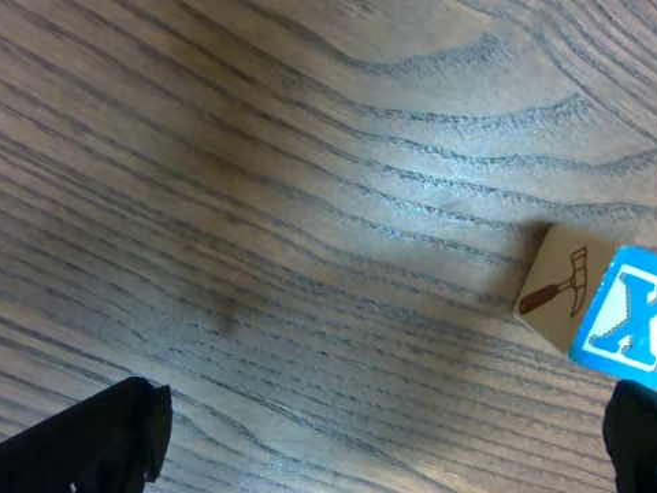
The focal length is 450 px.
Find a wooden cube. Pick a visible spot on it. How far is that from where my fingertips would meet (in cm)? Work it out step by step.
Where the fingertips would meet: at (366, 404), depth ≈ 9.5 cm
Wooden cube: at (611, 300), depth ≈ 10.5 cm
Ahead = object depth − fingertip depth = 10.5 − 9.5 = 1.0 cm
Right of the fingertips ≈ 5.8 cm
Down from the fingertips ≈ -2.1 cm
Distance = √(ahead² + right² + down²) = √(1.0² + 5.8² + (-2.1)²) = 6.2 cm
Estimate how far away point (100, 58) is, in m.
0.108
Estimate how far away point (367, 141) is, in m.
0.120
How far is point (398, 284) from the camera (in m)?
0.130
